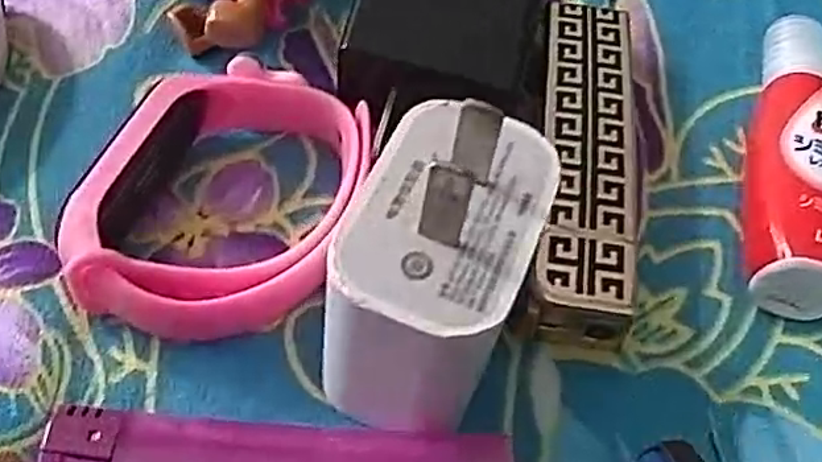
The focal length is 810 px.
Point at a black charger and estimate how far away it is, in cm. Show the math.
Location: (445, 19)
Endpoints: (351, 7), (543, 26)
Apparent span = √((543 − 351)² + (26 − 7)²) = 193 px
Physical span ≈ 4.0 cm
Depth = focal length × physical span / apparent span = 810 × 4.0 / 193 = 16.8 cm
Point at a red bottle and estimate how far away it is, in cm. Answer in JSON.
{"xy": [797, 174], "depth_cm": 13.9}
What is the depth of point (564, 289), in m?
0.138
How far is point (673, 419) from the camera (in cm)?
13.5
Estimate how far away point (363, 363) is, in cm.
12.2
